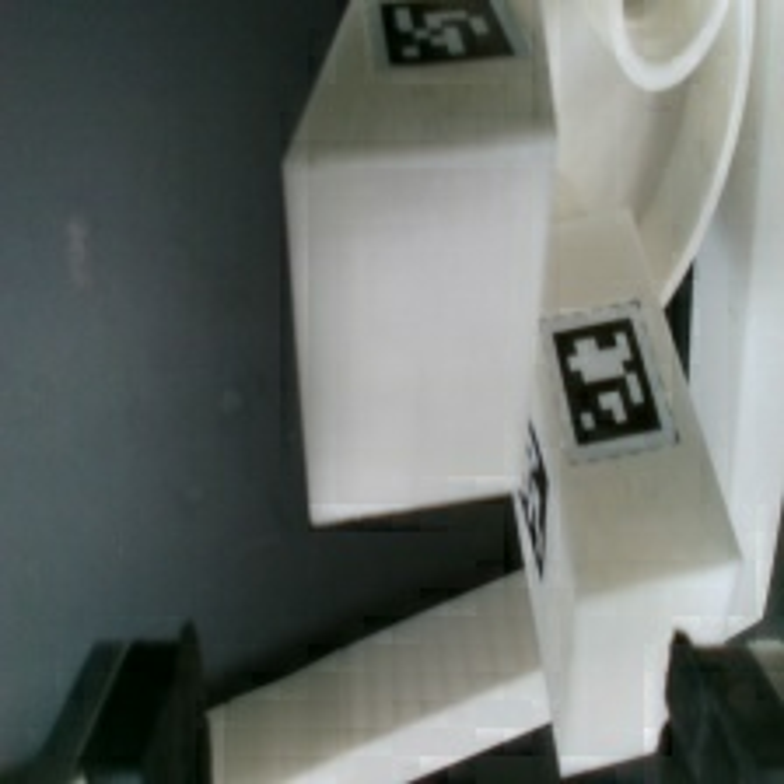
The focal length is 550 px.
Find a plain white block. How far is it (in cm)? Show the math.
Pixel: (418, 197)
Edges: (292, 262), (540, 262)
Span in the image = 540 - 292 = 248 px
Actual span: about 3.5 cm
Distance from the camera = focal length * actual span / span in the image = 550 * 3.5 / 248 = 7.8 cm
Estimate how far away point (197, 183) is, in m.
0.17
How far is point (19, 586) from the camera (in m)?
0.22
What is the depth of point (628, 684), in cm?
13.5
